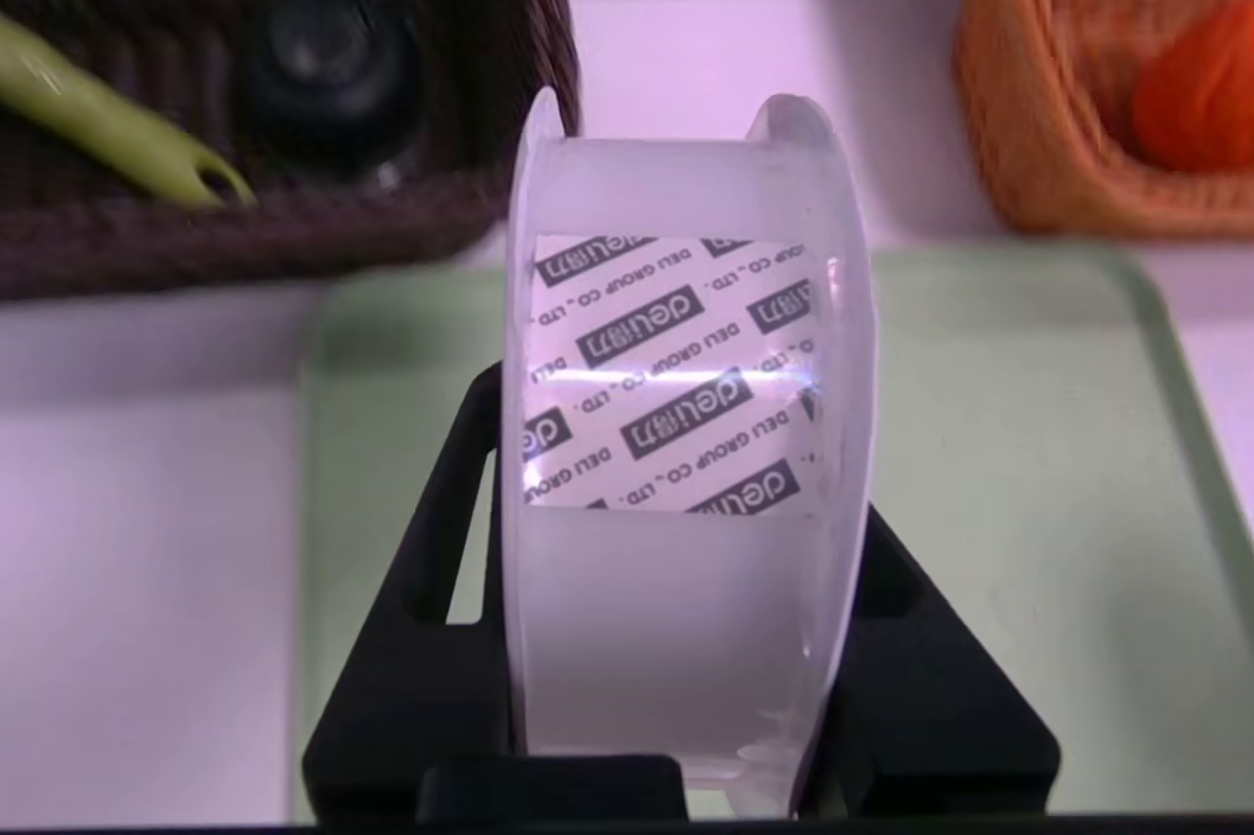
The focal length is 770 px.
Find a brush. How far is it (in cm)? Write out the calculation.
Position in the image: (88, 119)
Edge pixels: (34, 122), (72, 62)
Size in the image = √((72 - 34)² + (122 - 62)²) = 71 px
True size ≈ 2.8 cm
Depth = focal length × true size / size in the image = 770 × 2.8 / 71 = 30.4 cm
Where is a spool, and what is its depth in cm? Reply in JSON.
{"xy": [674, 633], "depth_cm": 8.0}
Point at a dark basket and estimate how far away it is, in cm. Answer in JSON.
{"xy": [165, 235], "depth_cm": 22.6}
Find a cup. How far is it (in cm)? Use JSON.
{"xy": [323, 71], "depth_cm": 29.2}
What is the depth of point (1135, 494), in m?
0.324
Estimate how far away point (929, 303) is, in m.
0.348
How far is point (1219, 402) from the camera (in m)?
0.343
